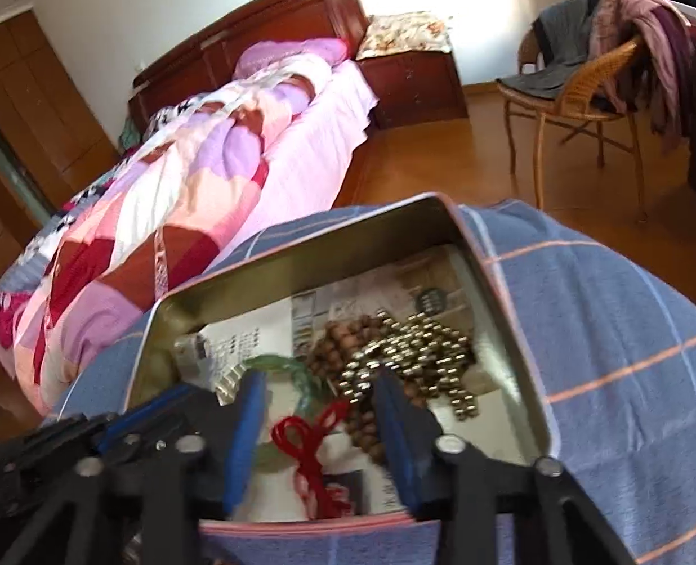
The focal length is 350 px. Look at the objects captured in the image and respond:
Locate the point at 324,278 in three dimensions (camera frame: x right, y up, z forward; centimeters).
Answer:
(-1.5, 0.2, 22.3)

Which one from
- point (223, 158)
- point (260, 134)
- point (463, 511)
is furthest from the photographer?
point (260, 134)

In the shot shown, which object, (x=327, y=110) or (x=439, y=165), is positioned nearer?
(x=327, y=110)

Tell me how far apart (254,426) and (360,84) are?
187.8cm

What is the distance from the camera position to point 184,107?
1.761 meters

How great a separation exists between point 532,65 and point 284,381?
4.384 ft

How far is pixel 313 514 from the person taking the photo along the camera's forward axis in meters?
0.130

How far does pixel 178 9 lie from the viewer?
1.703 meters

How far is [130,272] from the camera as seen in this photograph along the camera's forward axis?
505 millimetres

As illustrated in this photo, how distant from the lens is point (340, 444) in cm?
15.3

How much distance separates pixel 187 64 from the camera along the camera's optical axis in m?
1.923

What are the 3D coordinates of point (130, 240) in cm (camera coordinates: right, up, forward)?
(-49.0, 10.1, 67.0)

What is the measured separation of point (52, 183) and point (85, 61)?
48.54 inches

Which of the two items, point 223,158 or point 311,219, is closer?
point 311,219

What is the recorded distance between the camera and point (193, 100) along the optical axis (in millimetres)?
1777

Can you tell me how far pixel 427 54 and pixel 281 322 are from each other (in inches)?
71.75

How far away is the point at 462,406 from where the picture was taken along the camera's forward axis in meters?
0.142
